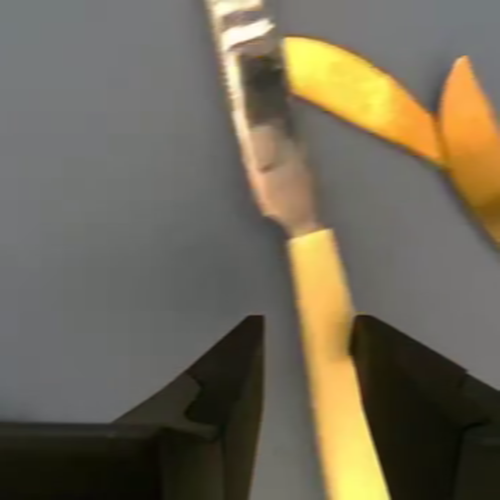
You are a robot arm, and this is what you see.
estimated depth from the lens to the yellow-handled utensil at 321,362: 12 cm.
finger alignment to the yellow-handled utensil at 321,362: Right: 0 cm; down: 1 cm.
